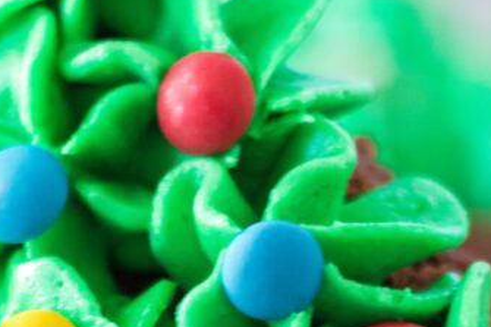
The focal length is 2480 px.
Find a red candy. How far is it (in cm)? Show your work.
Position in the image: (205, 103)
Edges: (188, 154), (223, 53)
Size in pixels = √((223 − 188)² + (154 − 53)²) = 107 px
Physical size ≈ 1.0 cm
Depth = focal length × physical size ÷ size in pixels = 2480 × 1.0 ÷ 107 = 23.2 cm
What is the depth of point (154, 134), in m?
0.248
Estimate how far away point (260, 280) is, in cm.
23.4
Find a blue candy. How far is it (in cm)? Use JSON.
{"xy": [271, 270], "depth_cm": 23.4}
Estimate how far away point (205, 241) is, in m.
0.239
